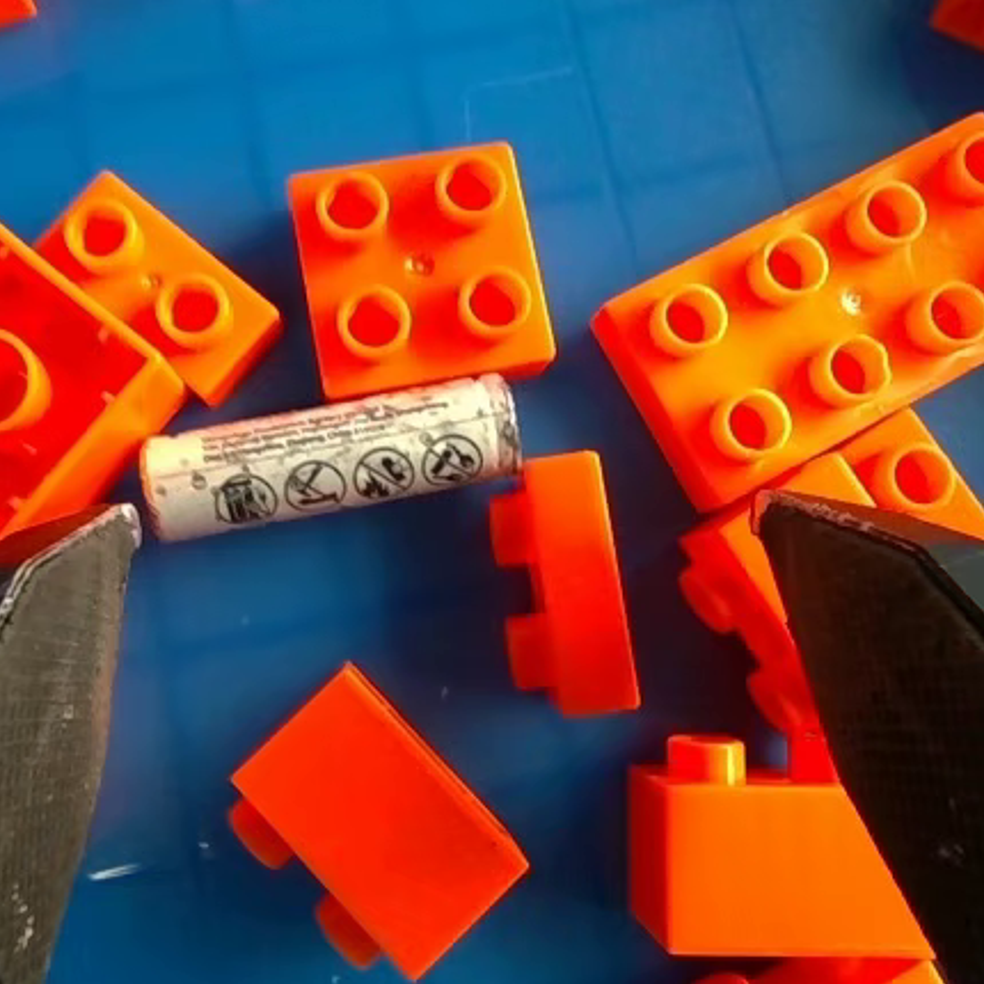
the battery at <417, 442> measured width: 0.5 inches
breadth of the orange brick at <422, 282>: 1.2 inches
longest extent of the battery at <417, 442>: 1.8 inches
